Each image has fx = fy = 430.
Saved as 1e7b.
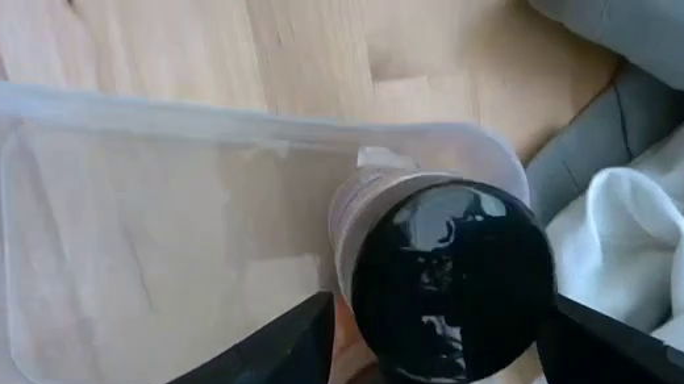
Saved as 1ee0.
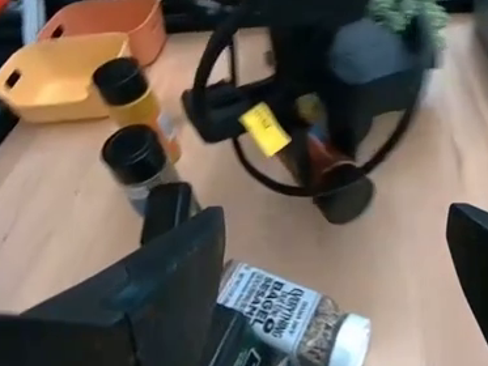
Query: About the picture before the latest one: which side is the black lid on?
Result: Right
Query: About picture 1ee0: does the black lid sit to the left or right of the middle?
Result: Left
